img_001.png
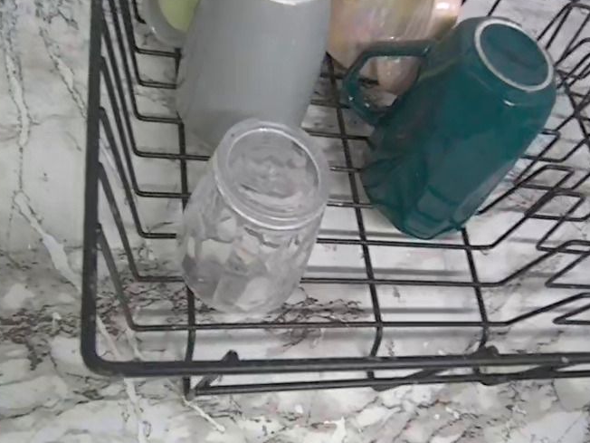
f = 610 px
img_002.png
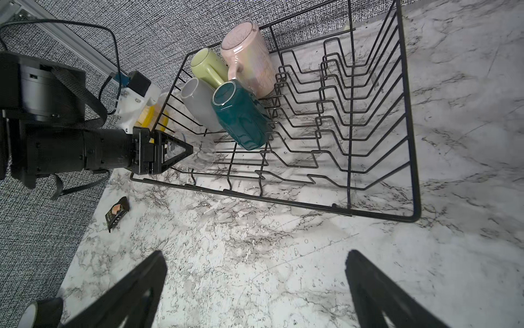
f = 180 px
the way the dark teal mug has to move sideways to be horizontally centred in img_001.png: left.
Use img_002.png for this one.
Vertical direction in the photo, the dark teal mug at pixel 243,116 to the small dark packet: down.
